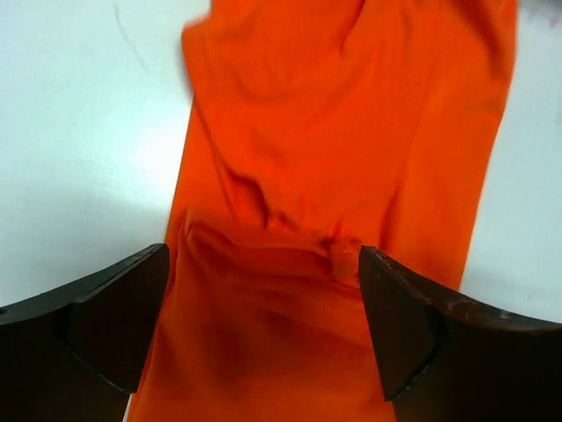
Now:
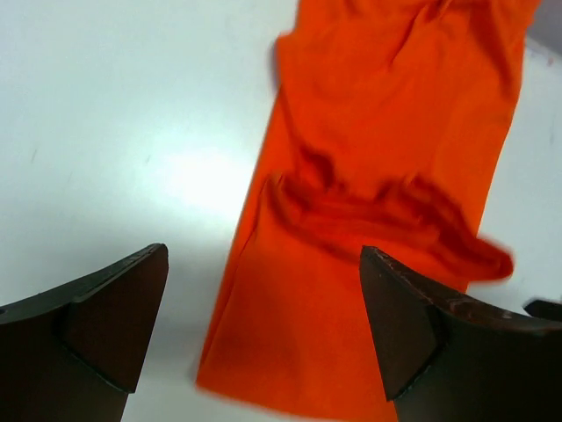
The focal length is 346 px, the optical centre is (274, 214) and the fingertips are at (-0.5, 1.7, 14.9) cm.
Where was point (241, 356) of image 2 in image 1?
out of view
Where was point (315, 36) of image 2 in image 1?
[234, 19]
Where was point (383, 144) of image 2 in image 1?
[337, 153]
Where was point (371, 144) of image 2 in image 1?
[322, 155]
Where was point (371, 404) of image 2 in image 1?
out of view
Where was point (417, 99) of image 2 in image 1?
[380, 89]
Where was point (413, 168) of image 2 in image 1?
[379, 180]
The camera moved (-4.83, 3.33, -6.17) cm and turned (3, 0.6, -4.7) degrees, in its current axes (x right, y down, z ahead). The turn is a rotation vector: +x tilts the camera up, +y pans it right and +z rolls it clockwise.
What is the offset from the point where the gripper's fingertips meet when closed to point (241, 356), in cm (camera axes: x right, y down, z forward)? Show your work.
Same point in image 1: out of view, so can't triangulate
Depth by eye ≈ 24.6 cm
Right of the camera = (x - centre x) · depth / focal length = (241 - 274) · 24.6 / 346 = -2.3 cm
Down from the camera = (y - centre y) · depth / focal length = (356 - 214) · 24.6 / 346 = 10.1 cm
Offset = (right, down, depth) - fingertips = (-2.3, 10.1, 24.6) - (-0.5, 1.7, 14.9) = (-1.8, 8.4, 9.7) cm
Is that point where the fingertips would close? no
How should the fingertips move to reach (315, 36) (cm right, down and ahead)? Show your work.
Same point in image 1: (234, 19)
Lens distortion: small
Without the rotation = (234, 19) rotated by (-3, -0.6, 4.7) degrees = (246, 39)
Parallax in x = 246 - 315 = -69 px
Pixels from centre = 246 - 274 = -28 px
Depth = (focal length · move right - pixels from centre · move ahead) / parallax = (346 · (-4.83) - (-28) · (-6.17)) / (-69) = (-1671.18 - 172.76) / (-69) = -1843.94 / (-69) = 26.7 cm
Right of the camera = (x - centre x) · depth / focal length = (315 - 274) · 26.7 / 346 = 3.2 cm
Down from the camera = (y - centre y) · depth / focal length = (36 - 214) · 26.7 / 346 = -13.7 cm
Offset = (right, down, depth) - fingertips = (3.2, -13.7, 26.7) - (-0.5, 1.7, 14.9) = (3.7, -15.4, 11.8) cm
Is that point where the fingertips would close? no
